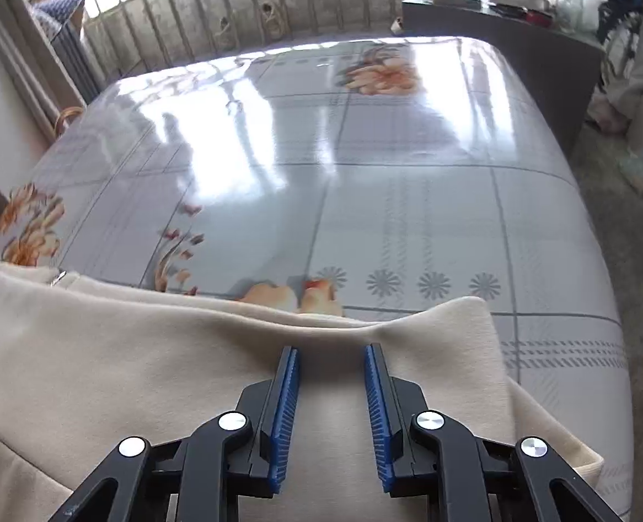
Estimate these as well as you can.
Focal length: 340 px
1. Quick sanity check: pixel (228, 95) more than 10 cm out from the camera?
yes
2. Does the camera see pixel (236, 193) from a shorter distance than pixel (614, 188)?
yes
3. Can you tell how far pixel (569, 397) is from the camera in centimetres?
about 10.5 cm
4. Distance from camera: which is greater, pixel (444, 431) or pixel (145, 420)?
pixel (145, 420)
